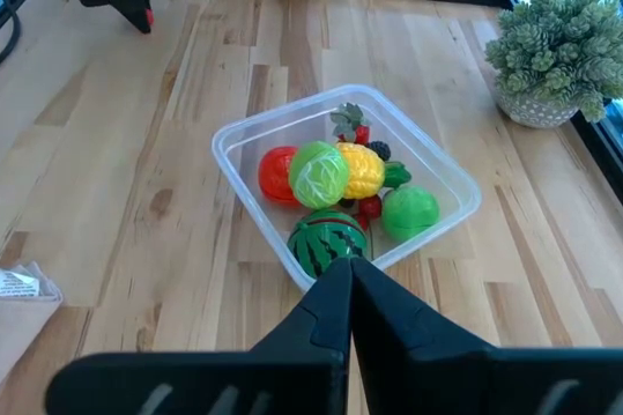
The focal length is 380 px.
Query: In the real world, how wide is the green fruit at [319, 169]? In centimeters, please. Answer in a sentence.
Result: In reality, the green fruit at [319, 169] is 4.7 centimeters wide.
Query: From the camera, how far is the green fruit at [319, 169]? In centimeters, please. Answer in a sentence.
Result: From the viewpoint of this photo, the green fruit at [319, 169] is 28.4 centimeters away.
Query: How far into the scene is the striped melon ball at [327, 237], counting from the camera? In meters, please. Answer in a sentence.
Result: In this image, the depth of the striped melon ball at [327, 237] is roughly 0.275 meters.
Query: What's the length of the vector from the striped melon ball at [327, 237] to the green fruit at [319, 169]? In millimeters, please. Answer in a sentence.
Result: The straight-line distance between the striped melon ball at [327, 237] and the green fruit at [319, 169] is 52 millimeters.
